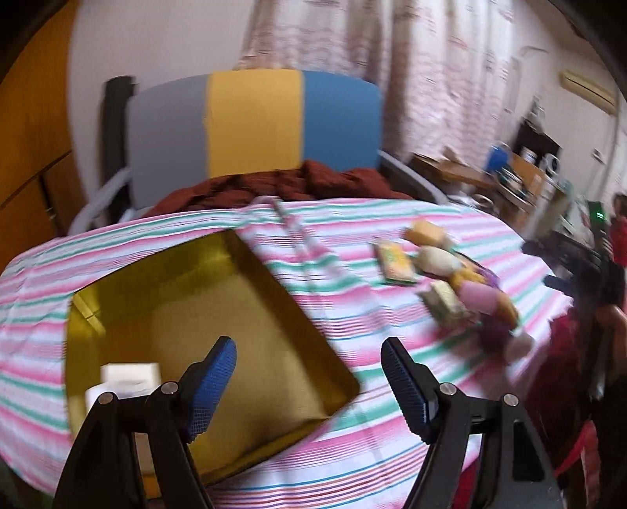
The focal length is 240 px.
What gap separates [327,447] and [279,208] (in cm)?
41.0

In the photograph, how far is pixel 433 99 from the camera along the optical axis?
85.6 cm

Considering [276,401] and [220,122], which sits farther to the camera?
[220,122]

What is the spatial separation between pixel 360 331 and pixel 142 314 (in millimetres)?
290

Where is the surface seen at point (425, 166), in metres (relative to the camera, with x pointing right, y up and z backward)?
(0.544, 0.496, -0.943)

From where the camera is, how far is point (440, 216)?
55.4cm

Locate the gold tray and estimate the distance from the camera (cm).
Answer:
(220, 313), 28.7 cm

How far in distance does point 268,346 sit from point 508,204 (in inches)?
85.73

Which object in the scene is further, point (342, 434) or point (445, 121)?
point (445, 121)

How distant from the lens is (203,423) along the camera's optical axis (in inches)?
2.65

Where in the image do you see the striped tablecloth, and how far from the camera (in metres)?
(353, 313), 0.306 metres

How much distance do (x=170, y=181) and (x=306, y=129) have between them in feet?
1.963

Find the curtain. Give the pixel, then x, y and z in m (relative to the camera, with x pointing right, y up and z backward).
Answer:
[392, 78], at (0.400, 0.925, -0.815)

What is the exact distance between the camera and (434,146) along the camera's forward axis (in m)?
0.996

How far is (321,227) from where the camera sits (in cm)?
45.0

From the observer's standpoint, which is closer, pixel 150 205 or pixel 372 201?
pixel 372 201

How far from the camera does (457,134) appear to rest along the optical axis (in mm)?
1085

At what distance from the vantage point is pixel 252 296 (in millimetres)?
312

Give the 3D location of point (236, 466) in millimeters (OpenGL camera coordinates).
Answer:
(-65, -174, -159)

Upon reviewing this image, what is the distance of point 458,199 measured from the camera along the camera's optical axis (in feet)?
3.294
